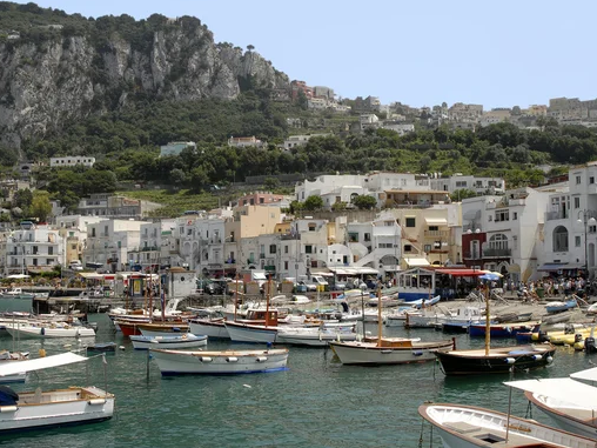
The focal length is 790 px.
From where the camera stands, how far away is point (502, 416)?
20.8 m

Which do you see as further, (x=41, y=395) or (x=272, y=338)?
(x=272, y=338)

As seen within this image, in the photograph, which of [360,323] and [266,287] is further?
[266,287]

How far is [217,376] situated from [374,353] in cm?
747

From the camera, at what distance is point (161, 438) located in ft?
79.2

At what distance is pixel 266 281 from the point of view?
252ft

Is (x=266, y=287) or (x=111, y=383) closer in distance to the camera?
(x=111, y=383)

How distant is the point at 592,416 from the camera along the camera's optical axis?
68.7 feet

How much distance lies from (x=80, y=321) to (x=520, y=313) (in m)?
30.9

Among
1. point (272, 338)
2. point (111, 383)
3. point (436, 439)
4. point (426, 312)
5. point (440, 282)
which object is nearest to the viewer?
point (436, 439)

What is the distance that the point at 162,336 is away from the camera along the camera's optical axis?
143 ft

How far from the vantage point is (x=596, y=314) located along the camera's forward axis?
49.0 m

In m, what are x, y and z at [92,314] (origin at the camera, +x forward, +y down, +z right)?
(73.99, 8.55, -19.48)

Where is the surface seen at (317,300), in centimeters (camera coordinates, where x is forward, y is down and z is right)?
(6666, 646, 163)

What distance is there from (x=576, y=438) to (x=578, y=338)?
23840mm

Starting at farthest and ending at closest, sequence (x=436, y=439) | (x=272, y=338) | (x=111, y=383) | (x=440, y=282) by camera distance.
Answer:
(x=440, y=282)
(x=272, y=338)
(x=111, y=383)
(x=436, y=439)

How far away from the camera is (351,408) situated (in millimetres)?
28106

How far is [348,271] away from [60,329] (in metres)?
32.5

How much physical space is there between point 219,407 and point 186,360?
6171 mm

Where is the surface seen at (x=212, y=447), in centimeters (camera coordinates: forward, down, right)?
(2310, 657, -254)

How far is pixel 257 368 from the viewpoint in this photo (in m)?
35.7

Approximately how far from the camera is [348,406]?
93.6ft

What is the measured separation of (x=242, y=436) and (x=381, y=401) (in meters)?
6.83
